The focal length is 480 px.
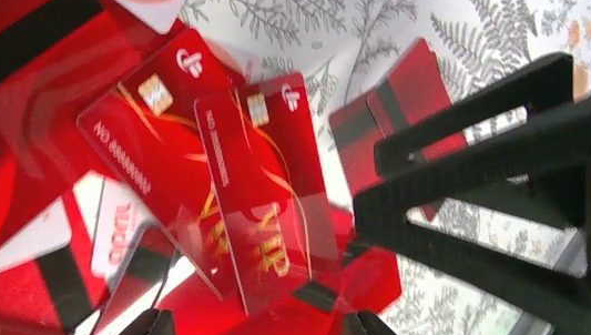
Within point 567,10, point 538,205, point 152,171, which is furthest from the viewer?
point 567,10

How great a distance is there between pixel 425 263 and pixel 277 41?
4.02 inches

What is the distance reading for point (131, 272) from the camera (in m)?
0.16

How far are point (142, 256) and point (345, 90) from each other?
115 millimetres

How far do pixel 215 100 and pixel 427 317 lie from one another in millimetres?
185

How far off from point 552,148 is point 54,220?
5.29 inches

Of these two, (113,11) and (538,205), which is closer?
(113,11)

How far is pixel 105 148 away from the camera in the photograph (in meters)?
0.14

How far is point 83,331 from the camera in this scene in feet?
0.48

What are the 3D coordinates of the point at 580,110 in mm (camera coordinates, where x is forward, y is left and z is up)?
(113, -63, 13)

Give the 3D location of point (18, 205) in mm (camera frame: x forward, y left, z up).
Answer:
(131, 80, -11)

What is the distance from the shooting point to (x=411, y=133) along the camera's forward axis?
19.1 centimetres

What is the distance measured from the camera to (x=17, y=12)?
126mm

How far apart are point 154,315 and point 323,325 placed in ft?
0.48

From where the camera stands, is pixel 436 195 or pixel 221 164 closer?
pixel 436 195

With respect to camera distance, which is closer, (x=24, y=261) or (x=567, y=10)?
(x=24, y=261)

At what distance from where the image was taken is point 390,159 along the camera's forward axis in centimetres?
19.7

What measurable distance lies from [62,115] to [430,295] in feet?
0.73

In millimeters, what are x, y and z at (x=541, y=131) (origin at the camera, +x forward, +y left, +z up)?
(114, -56, 8)

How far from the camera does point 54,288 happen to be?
0.461ft

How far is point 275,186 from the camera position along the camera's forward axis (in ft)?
0.63

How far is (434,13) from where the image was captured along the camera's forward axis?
10.06 inches

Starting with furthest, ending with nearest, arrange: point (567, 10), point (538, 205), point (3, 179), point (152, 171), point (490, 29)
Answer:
point (567, 10) > point (490, 29) > point (538, 205) > point (152, 171) > point (3, 179)
